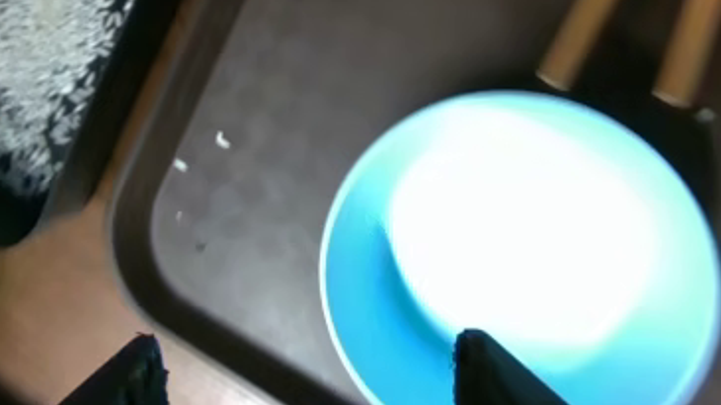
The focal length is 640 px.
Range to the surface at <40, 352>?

11.8 in.

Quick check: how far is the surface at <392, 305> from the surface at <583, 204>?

3.2 in.

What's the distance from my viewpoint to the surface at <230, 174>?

10.7 in.

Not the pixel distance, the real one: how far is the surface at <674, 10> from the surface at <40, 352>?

12.1 in.

